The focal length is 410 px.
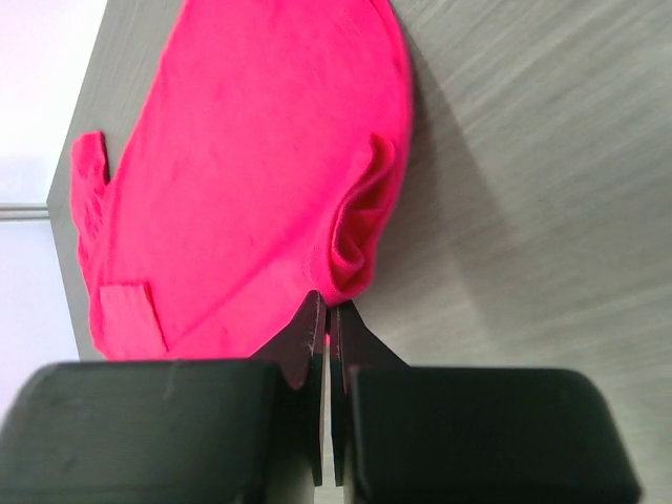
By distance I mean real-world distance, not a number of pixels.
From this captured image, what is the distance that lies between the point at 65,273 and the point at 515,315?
2.834 feet

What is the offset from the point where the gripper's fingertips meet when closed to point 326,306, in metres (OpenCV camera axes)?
(-0.001, -0.001, -0.022)

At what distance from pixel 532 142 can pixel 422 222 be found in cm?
6.5

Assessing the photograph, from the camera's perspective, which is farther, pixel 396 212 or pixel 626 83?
pixel 396 212

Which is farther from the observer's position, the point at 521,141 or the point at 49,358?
the point at 49,358

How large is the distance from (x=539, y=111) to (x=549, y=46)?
26mm

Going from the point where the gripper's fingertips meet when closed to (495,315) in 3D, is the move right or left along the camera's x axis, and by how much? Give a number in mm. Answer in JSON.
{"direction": "right", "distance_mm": 77}

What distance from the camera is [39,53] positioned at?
0.556 meters

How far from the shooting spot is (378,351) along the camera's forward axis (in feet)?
0.296

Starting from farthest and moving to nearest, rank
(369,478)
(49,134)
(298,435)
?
(49,134), (298,435), (369,478)

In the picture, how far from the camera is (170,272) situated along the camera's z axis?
1.391ft

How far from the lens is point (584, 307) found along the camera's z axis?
167 millimetres

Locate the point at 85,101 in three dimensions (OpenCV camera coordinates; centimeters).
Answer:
(-37.8, -22.5, 60.9)

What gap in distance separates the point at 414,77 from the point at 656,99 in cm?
10.7

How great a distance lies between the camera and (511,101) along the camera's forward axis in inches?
7.07

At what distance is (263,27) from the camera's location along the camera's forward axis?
284 mm

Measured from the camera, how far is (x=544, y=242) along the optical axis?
0.576ft

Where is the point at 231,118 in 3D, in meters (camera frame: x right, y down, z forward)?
(-0.084, -0.105, 0.323)

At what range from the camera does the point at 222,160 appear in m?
0.339

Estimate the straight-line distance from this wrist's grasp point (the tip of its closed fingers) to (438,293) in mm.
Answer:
86

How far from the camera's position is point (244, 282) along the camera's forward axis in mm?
331

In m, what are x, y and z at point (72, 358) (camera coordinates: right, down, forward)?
(-0.533, 0.216, 0.820)

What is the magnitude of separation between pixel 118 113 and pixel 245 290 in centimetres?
34.4

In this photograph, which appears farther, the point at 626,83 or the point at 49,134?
the point at 49,134

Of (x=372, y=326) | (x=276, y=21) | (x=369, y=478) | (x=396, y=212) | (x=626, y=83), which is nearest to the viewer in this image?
(x=369, y=478)

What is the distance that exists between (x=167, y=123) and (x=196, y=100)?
0.198 ft

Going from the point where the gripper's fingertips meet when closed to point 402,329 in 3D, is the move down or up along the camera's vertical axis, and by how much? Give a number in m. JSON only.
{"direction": "down", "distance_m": 0.026}
